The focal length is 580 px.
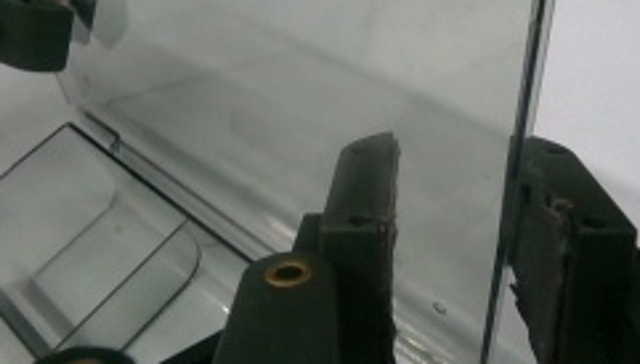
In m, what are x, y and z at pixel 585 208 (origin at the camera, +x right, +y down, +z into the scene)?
(0.037, 0.004, 0.077)

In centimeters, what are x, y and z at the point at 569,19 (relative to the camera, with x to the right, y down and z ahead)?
(11.7, -7.6, 25.5)

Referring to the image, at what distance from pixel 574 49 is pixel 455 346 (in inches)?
6.71

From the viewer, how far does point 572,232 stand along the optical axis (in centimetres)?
7.4

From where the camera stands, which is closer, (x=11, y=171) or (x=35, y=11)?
(x=35, y=11)

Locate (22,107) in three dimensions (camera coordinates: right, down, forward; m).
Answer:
(-0.155, -0.040, 0.324)

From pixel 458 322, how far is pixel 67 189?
0.178 m

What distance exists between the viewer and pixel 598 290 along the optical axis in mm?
73

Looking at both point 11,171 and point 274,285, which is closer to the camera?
point 274,285

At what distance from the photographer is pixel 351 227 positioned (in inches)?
3.00

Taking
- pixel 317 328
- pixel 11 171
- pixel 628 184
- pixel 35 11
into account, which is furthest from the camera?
pixel 11 171

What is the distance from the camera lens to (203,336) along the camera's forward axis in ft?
0.689

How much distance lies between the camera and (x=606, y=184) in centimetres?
20.0

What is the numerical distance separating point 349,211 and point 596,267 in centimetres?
3.4

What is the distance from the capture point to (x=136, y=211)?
0.836 feet

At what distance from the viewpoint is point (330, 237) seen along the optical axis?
0.249 ft

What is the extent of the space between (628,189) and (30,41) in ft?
0.654

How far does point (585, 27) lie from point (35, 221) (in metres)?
0.247

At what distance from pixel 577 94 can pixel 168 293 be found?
0.180 metres

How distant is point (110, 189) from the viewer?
0.255m

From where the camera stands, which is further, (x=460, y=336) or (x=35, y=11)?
(x=35, y=11)

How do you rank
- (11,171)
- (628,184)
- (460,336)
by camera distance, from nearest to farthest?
(460,336) < (628,184) < (11,171)

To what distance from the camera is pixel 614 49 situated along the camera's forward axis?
0.237 metres
